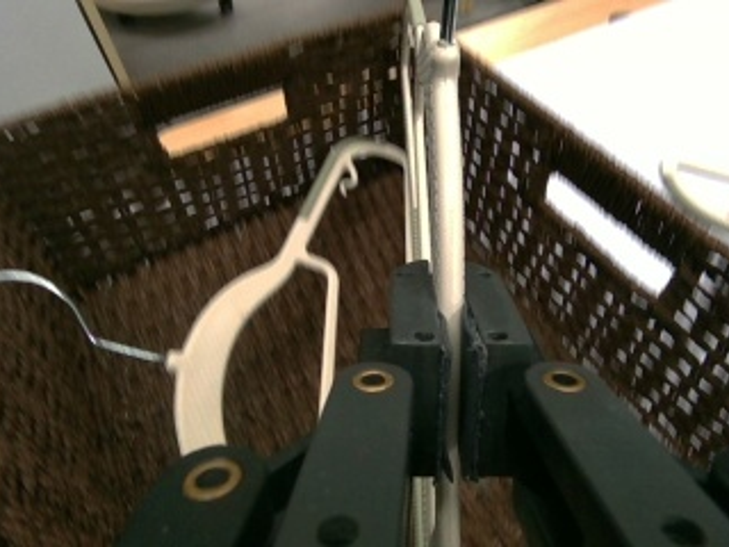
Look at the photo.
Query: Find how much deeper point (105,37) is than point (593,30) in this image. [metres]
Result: 0.688 m
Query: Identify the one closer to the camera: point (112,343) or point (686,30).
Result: point (112,343)
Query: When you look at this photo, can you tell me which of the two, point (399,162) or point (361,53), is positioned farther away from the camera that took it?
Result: point (399,162)
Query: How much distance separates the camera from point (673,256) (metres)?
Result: 0.205 m
